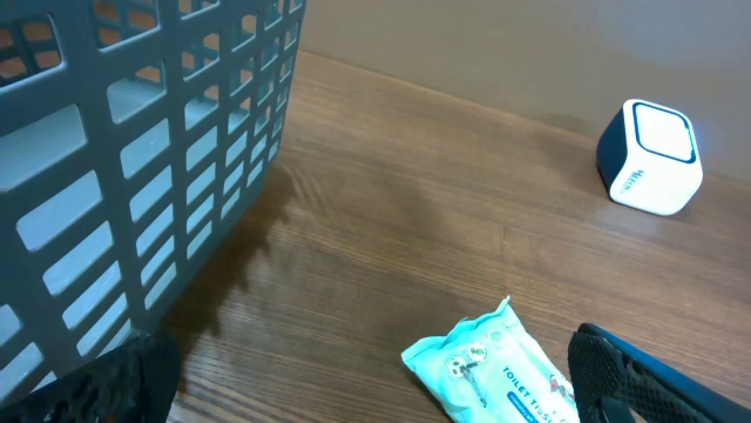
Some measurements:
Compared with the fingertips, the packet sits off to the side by 6.3 cm to the right.
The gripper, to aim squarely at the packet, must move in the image down.
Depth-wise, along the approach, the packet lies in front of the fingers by 8.7 cm.
